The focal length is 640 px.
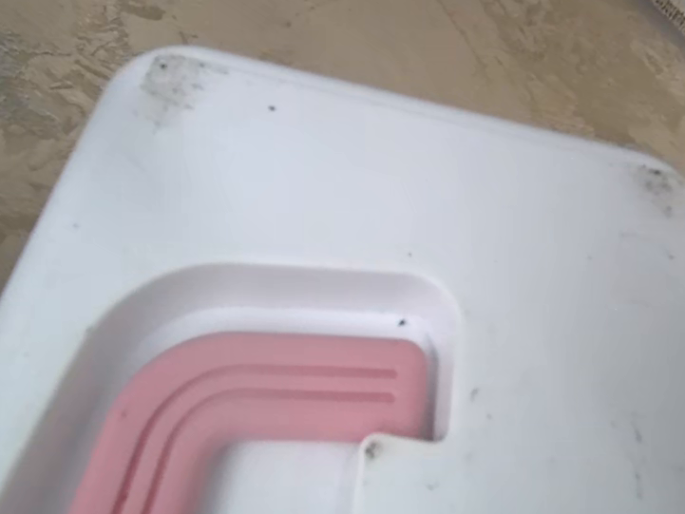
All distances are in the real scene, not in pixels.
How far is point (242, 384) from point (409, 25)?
287 millimetres

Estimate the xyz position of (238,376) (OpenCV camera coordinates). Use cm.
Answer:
(-1.8, 2.1, 11.8)

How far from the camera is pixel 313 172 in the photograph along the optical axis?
0.441 feet

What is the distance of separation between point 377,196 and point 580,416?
0.186 ft

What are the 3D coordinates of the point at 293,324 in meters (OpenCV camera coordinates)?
(-0.009, 0.012, 0.126)

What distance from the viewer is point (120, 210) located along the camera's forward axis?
0.417 ft

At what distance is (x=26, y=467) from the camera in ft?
0.338

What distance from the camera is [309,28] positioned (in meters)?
0.350

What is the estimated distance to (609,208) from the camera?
137 mm

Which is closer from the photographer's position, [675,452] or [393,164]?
[675,452]

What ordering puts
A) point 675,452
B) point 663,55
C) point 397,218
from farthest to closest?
1. point 663,55
2. point 397,218
3. point 675,452

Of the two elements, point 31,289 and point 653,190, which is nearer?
point 31,289

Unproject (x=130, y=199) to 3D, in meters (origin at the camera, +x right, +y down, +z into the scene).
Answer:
(-0.039, -0.010, 0.128)

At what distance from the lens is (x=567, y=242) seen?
131 mm

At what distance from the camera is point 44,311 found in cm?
11.6

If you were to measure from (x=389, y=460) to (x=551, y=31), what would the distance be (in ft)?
1.083

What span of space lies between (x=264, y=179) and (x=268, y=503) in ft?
0.191

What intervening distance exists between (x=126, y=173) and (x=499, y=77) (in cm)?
26.2

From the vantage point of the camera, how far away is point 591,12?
1.268ft

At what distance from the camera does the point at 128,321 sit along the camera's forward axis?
11.9 centimetres

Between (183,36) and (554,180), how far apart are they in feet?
0.813

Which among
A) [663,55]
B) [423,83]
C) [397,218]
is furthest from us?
[663,55]
